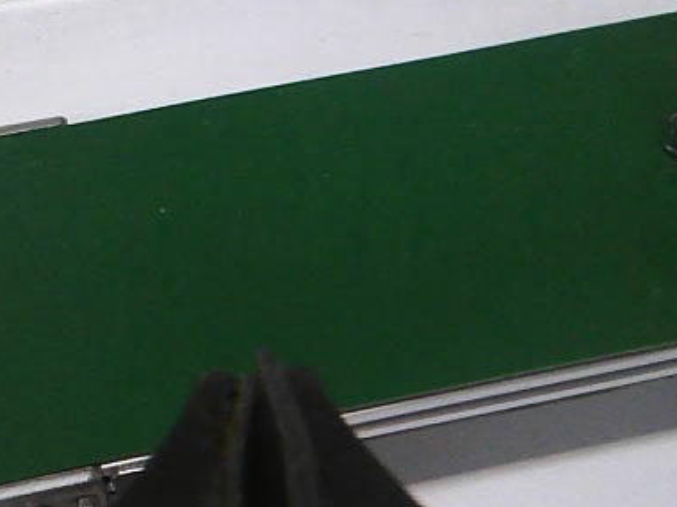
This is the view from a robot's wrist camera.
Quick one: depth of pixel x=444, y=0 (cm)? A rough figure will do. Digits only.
50

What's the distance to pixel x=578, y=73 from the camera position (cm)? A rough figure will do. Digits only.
37

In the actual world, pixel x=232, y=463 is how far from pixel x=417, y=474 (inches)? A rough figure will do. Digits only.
11

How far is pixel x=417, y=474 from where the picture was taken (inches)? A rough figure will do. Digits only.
13

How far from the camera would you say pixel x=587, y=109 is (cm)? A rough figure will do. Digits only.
36

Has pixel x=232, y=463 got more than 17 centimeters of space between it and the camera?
no

